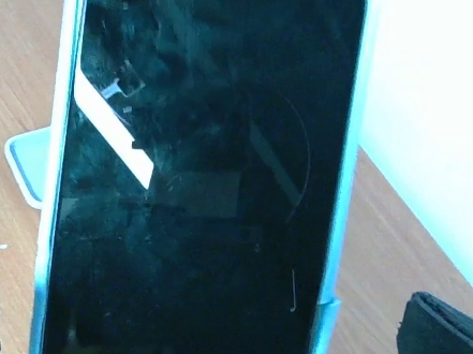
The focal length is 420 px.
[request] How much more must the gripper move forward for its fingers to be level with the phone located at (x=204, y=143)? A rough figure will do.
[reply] 3 cm.
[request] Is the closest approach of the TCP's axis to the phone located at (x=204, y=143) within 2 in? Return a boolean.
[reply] True
